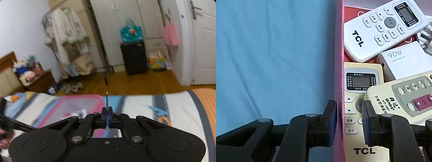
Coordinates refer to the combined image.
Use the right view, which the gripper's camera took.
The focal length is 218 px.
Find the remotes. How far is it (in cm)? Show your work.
Location: (384, 27)
Edges: (372, 10), (392, 47)
Apparent span = √((392 - 372)² + (47 - 10)²) = 42 px
Actual span ≈ 5.7 cm
Distance = focal length · actual span / apparent span = 218 · 5.7 / 42 = 29.6 cm
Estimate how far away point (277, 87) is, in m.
0.251
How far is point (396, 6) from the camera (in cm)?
29.3
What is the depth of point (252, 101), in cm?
23.6
